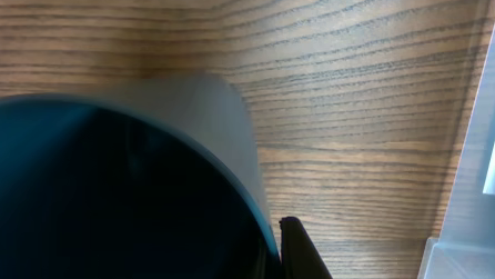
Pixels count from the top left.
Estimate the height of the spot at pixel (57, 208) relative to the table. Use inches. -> 4.4
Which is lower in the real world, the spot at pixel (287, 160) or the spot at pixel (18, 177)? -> spot at pixel (287, 160)
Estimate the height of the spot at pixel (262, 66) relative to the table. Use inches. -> 0.0
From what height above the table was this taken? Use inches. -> 9.2
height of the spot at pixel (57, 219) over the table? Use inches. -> 4.5
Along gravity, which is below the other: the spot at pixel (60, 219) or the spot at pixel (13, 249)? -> spot at pixel (60, 219)
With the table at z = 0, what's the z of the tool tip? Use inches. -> 5.7
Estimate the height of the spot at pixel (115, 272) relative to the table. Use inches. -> 4.7
